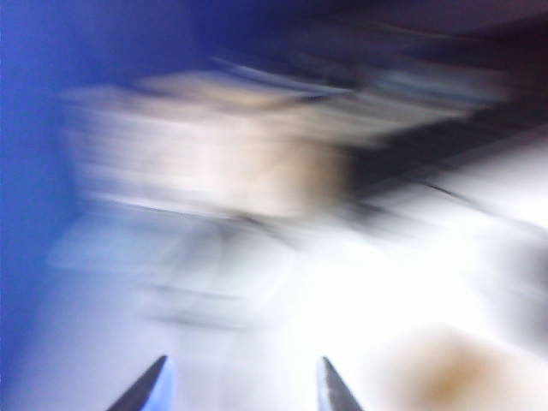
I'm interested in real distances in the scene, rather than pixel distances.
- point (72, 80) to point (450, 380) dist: 424mm
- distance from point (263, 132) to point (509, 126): 246mm
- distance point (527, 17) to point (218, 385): 515mm
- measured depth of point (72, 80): 391mm
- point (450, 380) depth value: 262mm
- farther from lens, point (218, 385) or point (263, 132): Point (263, 132)
